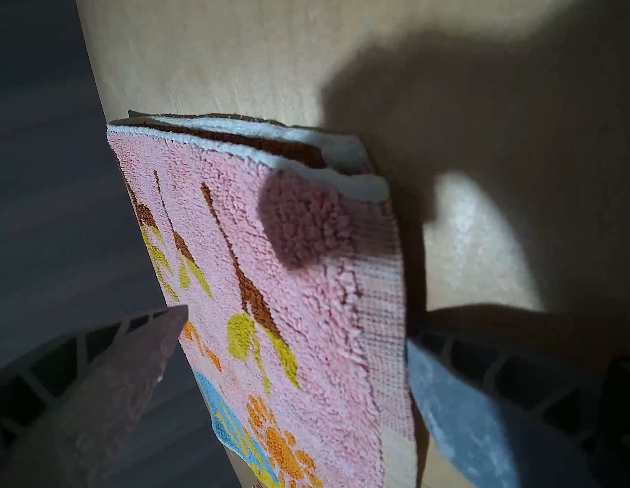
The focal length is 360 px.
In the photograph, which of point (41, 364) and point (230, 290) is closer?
point (41, 364)

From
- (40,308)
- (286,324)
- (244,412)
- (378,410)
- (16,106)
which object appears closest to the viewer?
(378,410)

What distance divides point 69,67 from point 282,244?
867mm

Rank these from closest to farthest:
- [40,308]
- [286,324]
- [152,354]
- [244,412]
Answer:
[152,354] < [286,324] < [244,412] < [40,308]

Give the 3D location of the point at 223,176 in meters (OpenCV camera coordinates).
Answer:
(-0.037, -0.027, 0.141)

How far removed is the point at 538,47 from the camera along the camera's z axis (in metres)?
0.055

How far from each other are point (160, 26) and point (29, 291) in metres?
0.906

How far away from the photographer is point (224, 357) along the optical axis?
26.9cm

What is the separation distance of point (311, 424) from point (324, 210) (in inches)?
5.06

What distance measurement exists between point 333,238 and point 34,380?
0.079 metres

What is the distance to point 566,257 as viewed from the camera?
0.068 metres

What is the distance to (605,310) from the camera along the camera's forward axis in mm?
65

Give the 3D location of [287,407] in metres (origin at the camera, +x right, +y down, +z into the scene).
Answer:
(-0.015, 0.093, 0.201)

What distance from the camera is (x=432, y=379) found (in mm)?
82

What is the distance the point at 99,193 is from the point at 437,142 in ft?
3.079

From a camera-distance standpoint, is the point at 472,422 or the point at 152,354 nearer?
the point at 472,422

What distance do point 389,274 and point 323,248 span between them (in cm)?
2.3

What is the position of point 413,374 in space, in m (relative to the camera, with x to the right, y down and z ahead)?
(0.025, 0.033, 0.092)

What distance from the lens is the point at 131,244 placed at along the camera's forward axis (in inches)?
36.14

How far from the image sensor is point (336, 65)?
0.300ft

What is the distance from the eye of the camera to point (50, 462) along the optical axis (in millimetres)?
54

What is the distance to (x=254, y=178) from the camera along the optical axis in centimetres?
12.2

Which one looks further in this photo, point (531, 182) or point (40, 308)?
point (40, 308)
